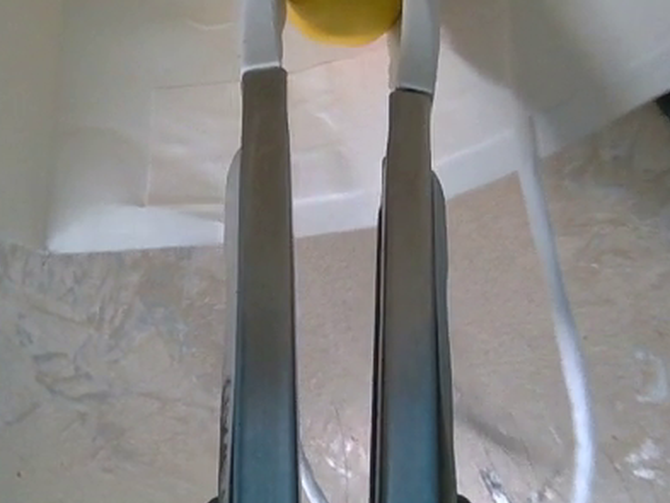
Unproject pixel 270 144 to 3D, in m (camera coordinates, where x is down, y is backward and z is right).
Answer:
(-0.015, -0.095, -0.009)

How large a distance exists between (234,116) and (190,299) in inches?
2.93

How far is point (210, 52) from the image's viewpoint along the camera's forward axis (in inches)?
9.36

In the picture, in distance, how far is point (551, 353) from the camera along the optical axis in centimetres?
19.2

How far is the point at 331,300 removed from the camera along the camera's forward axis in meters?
0.228

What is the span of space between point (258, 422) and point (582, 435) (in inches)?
5.61

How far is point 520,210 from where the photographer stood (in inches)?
7.78

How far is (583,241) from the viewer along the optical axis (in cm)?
18.9

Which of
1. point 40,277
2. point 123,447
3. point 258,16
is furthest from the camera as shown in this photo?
point 40,277

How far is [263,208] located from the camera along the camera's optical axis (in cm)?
8.9

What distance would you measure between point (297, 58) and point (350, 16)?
0.292 feet

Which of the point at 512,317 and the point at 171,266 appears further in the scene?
the point at 171,266

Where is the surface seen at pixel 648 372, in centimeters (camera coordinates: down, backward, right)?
(3.3, -17.9, 8.5)

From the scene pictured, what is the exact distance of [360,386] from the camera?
8.78 inches

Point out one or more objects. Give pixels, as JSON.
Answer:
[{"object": "white cord handle", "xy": [571, 365]}]

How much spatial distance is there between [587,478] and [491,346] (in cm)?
4.6

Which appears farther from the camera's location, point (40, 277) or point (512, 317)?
point (40, 277)

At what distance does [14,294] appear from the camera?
31.4 cm
